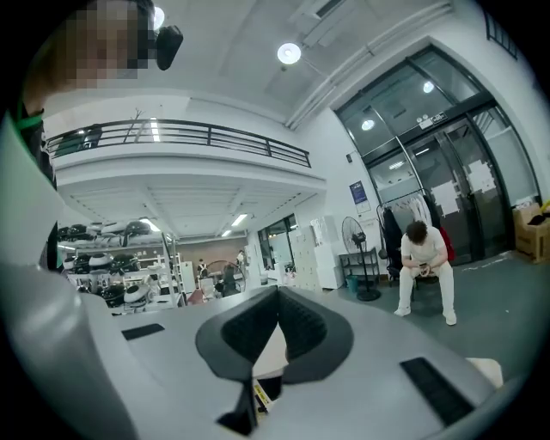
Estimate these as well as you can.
What's the camera's distance to pixel <205, 170>? [metres]
1.7
What's the camera's distance to pixel <278, 272>? [metres]
5.1
What's the camera's distance to pixel <336, 273>? [metres]
2.7
What's the camera's distance to pixel <238, 155>? [metres]
2.0
What's the camera's distance to pixel <302, 198>? [metres]
4.0
What's the camera's distance to pixel <224, 216>? [metres]
4.4
How far does the camera sit from pixel <347, 125>? [metres]
2.9
